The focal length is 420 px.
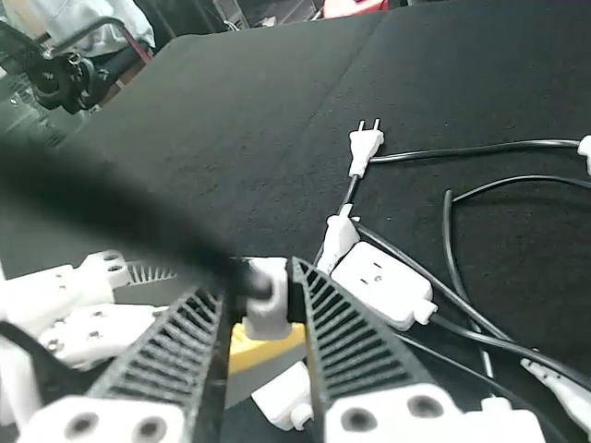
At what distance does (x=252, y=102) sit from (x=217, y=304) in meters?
0.42

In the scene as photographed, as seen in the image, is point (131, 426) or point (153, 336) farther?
point (153, 336)

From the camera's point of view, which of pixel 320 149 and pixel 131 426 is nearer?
pixel 131 426

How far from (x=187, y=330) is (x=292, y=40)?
527mm

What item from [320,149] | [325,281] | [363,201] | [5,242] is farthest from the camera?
[5,242]

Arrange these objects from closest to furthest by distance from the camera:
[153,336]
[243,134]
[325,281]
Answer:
[153,336]
[325,281]
[243,134]

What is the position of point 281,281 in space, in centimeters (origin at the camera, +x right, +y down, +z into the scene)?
(-0.7, 1.8, 12.4)

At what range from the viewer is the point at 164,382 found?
8.3 centimetres

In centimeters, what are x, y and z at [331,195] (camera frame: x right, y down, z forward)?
(2.2, -2.2, 34.7)

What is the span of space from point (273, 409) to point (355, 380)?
0.548 ft

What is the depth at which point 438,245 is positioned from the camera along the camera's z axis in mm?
273

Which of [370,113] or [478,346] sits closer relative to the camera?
[478,346]

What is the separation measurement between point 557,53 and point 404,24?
0.18 meters

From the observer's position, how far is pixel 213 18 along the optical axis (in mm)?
1755

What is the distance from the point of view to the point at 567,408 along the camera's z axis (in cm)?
18.6

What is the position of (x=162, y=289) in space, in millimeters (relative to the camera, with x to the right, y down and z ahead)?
(-65, 31, 189)

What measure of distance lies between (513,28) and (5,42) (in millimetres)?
1654

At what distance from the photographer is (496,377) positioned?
8.41 inches

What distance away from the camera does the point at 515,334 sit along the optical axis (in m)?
0.22

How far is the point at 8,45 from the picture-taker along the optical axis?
1.42m

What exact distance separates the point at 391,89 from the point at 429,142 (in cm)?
9.3

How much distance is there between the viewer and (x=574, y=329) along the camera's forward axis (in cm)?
21.2

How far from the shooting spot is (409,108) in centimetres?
37.6
